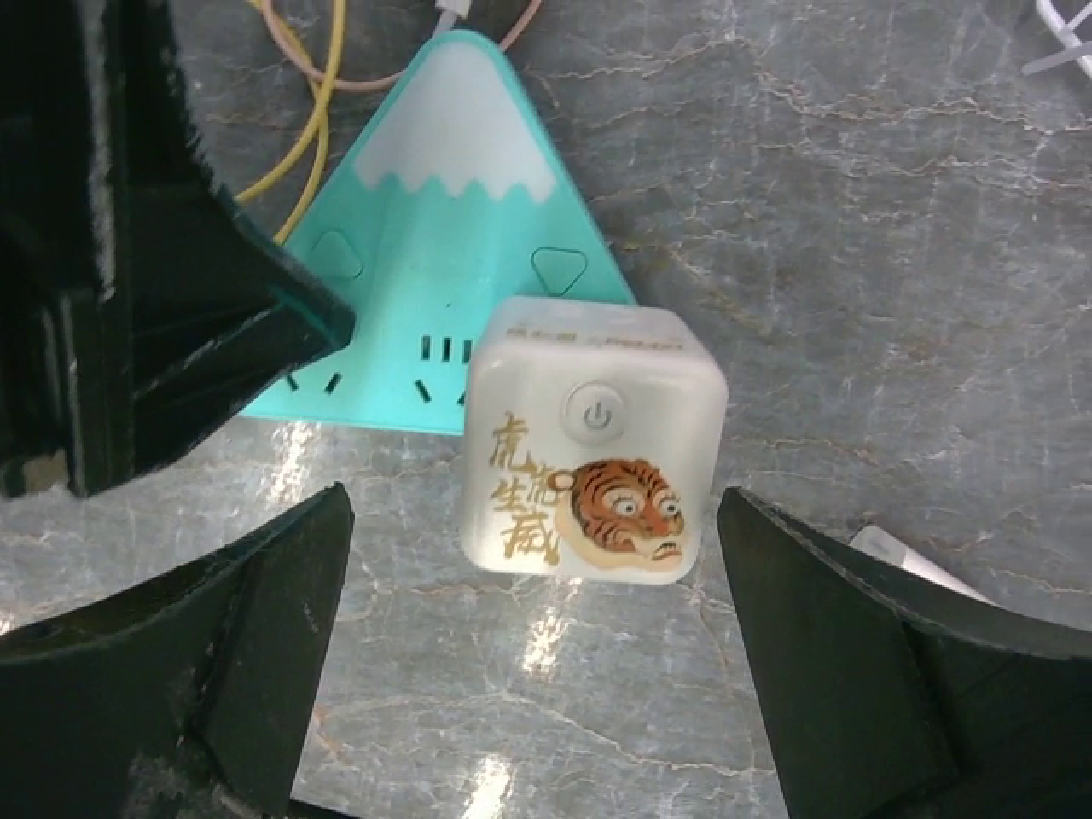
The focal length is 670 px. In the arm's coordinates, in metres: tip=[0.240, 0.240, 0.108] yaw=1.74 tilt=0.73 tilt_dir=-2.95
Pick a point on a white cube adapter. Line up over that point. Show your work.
White cube adapter: at (589, 444)
Going straight down, the gripper lands at: (534, 500)
Gap right in the image ≈ 0.012 m
Gap up in the image ≈ 0.013 m
Image right, in the arm's axes = (cos(yaw), sin(yaw)) = (cos(1.74), sin(1.74)) = (-0.168, 0.986)
Image up, in the arm's axes = (-sin(yaw), cos(yaw)) = (-0.986, -0.168)
Move = gap right × image right + gap up × image up = 0.012 × (-0.168, 0.986) + 0.013 × (-0.986, -0.168) = (-0.015, 0.010) m
New position = tip + move = (0.240, 0.240) + (-0.015, 0.010) = (0.225, 0.250) m
Distance to move = √((-0.015)² + 0.010²) = 0.018 m
Already lined up (within 0.02 m)? 0.018 < 0.02, so yes
